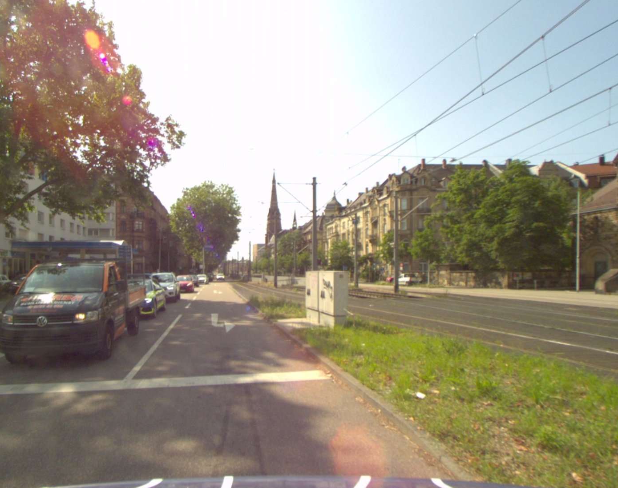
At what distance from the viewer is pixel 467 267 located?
168 feet

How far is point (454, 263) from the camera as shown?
1988 inches

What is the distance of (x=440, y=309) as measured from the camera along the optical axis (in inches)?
700

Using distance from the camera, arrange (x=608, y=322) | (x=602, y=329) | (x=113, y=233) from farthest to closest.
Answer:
(x=113, y=233)
(x=608, y=322)
(x=602, y=329)

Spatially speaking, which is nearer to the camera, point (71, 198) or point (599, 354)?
point (599, 354)

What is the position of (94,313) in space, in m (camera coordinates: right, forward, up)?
(-3.83, 6.52, -1.22)

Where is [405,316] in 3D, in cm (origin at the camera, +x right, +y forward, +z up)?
(309, 1475, -255)

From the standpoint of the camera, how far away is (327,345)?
8687mm

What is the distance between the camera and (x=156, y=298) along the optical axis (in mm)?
14160

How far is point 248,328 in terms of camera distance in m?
11.9

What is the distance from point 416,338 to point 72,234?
62332 mm

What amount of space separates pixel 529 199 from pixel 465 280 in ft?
34.5

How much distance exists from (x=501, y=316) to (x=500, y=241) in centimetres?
2879

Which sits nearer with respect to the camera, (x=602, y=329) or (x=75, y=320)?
(x=75, y=320)

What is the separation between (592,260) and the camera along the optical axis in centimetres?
4251

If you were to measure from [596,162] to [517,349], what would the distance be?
95527 mm

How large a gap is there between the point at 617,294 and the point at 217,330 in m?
31.2

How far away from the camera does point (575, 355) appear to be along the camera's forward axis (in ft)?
28.3

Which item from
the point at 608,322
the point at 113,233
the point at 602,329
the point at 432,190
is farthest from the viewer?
the point at 432,190

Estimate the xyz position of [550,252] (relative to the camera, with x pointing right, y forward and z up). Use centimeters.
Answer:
(2021, 4039, -91)

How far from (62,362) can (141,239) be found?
227 feet

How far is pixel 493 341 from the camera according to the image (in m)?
9.98

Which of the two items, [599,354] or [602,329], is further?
[602,329]
